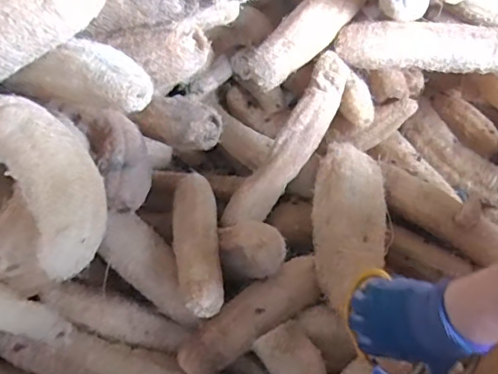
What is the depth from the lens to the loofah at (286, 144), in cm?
74.2
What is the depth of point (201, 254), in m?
0.649
